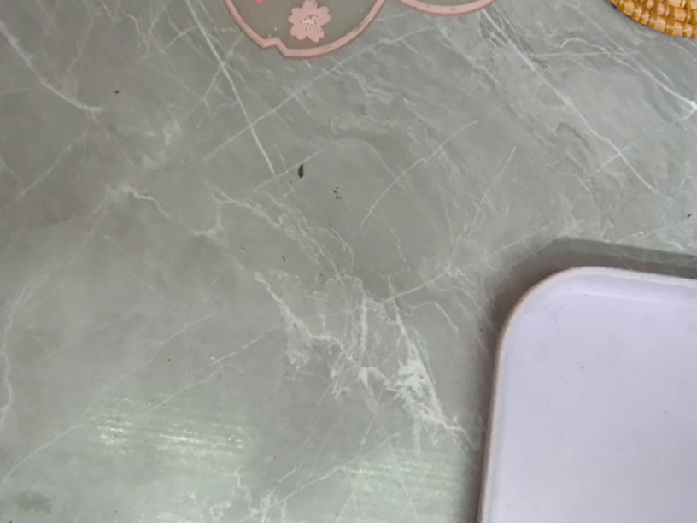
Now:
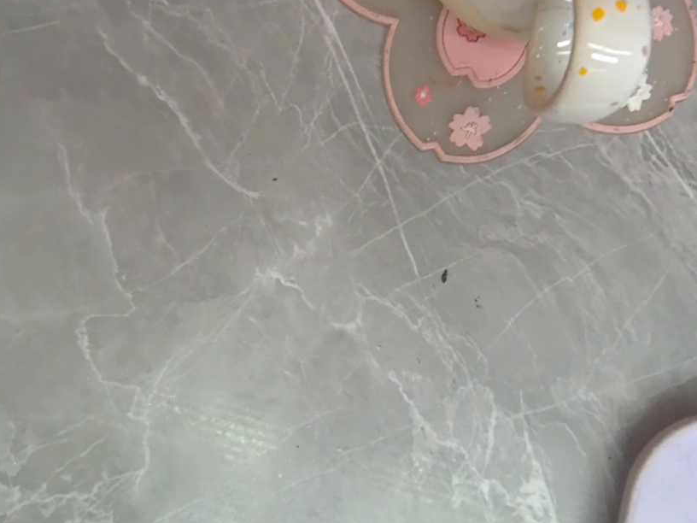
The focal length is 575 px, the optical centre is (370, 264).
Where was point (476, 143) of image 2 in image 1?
[317, 34]
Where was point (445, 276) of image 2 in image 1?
[301, 171]
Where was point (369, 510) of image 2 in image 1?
[249, 414]
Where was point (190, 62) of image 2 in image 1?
out of view
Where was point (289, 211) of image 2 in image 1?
[135, 122]
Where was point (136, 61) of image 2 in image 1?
out of view
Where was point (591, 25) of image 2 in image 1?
out of view
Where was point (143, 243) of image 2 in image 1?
out of view
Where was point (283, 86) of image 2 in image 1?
out of view
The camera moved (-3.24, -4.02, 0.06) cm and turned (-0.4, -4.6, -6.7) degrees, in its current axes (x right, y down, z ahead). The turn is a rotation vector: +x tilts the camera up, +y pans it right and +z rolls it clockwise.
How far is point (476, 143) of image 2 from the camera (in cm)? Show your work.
Same point in image 1: (317, 34)
Lens distortion: small, but non-square pixels can throw off triangulation
Depth ≈ 21.4 cm
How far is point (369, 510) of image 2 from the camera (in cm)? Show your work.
Same point in image 1: (249, 414)
Lens distortion: small, but non-square pixels can throw off triangulation
Depth ≈ 21.4 cm
